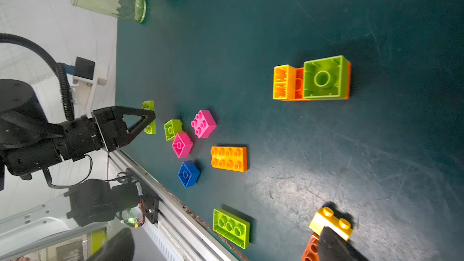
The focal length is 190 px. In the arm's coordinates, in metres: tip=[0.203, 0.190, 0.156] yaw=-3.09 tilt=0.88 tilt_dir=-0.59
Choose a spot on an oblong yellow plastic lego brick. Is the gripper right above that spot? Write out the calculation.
Oblong yellow plastic lego brick: pixel (325, 219)
Where the gripper would land: (321, 185)
Gap right in the picture ≈ 0.007 m
Gap up in the picture ≈ -0.027 m
Picture right, in the arm's axes = (cos(yaw), sin(yaw)) = (cos(-3.09), sin(-3.09)) = (-0.999, -0.052)
Picture up, in the arm's axes = (-sin(yaw), cos(yaw)) = (0.052, -0.999)
Move = gap right · picture right + gap up · picture up = 0.007 · (-0.999, -0.052) + (-0.027) · (0.052, -0.999) = (-0.008, 0.027) m
Goal = tip + move = (0.203, 0.190) + (-0.008, 0.027) = (0.195, 0.217) m
Distance to move = √((-0.008)² + 0.027²) = 0.028 m
Lined up (within 0.02 m)? 0.028 ≥ 0.02, so no
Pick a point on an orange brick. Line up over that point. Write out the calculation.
Orange brick: pixel (229, 158)
Where the gripper would land: (321, 185)
Gap right in the picture ≈ -0.122 m
Gap up in the picture ≈ 0.017 m
Picture right, in the arm's axes = (cos(yaw), sin(yaw)) = (cos(-3.09), sin(-3.09)) = (-0.999, -0.052)
Picture up, in the arm's axes = (-sin(yaw), cos(yaw)) = (0.052, -0.999)
Move = gap right · picture right + gap up · picture up = -0.122 · (-0.999, -0.052) + 0.017 · (0.052, -0.999) = (0.123, -0.011) m
Goal = tip + move = (0.203, 0.190) + (0.123, -0.011) = (0.326, 0.179) m
Distance to move = √(0.123² + (-0.011)²) = 0.123 m
Lined up to begin with (within 0.02 m)? 0.123 ≥ 0.02, so no
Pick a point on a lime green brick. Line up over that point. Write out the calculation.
Lime green brick: pixel (173, 125)
Where the gripper would land: (321, 185)
Gap right in the picture ≈ -0.259 m
Gap up in the picture ≈ 0.066 m
Picture right, in the arm's axes = (cos(yaw), sin(yaw)) = (cos(-3.09), sin(-3.09)) = (-0.999, -0.052)
Picture up, in the arm's axes = (-sin(yaw), cos(yaw)) = (0.052, -0.999)
Move = gap right · picture right + gap up · picture up = -0.259 · (-0.999, -0.052) + 0.066 · (0.052, -0.999) = (0.262, -0.052) m
Goal = tip + move = (0.203, 0.190) + (0.262, -0.052) = (0.465, 0.138) m
Distance to move = √(0.262² + (-0.052)²) = 0.267 m
Lined up to begin with (within 0.02 m)? 0.267 ≥ 0.02, so no
